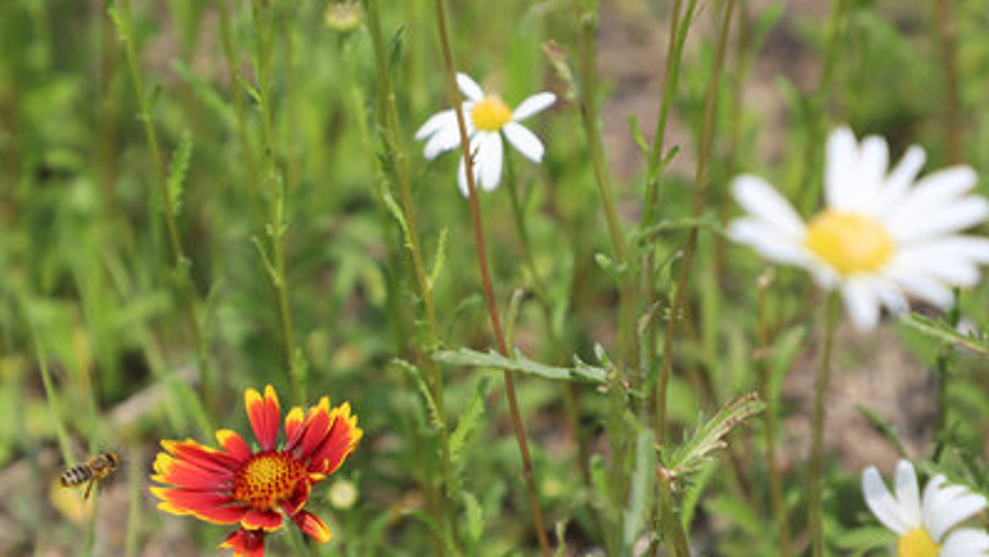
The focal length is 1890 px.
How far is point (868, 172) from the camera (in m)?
0.35
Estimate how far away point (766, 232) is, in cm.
33.3
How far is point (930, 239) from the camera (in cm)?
34.6
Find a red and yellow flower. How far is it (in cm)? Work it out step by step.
Position in the image: (259, 473)
Opposite edges: (167, 510), (361, 431)
Size in pixels = sqrt((361 - 167)^2 + (510 - 431)^2) = 209 px
Actual size: about 5.1 cm
Depth = focal length * actual size / size in pixels = 1890 * 5.1 / 209 = 46.1 cm
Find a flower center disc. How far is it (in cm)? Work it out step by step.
Position in the image: (848, 242)
Opposite edges: (806, 232), (890, 252)
Size in pixels = sqrt((890 - 806)^2 + (252 - 232)^2) = 86 px
Actual size: about 1.6 cm
Depth = focal length * actual size / size in pixels = 1890 * 1.6 / 86 = 35.2 cm
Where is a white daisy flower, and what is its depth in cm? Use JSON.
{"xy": [875, 230], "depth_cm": 34.3}
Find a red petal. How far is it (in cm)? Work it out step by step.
Position in the image: (200, 506)
Opposite edges: (150, 491), (244, 513)
Size in pixels = sqrt((244 - 150)^2 + (513 - 491)^2) = 97 px
Actual size: about 2.3 cm
Depth = focal length * actual size / size in pixels = 1890 * 2.3 / 97 = 44.8 cm
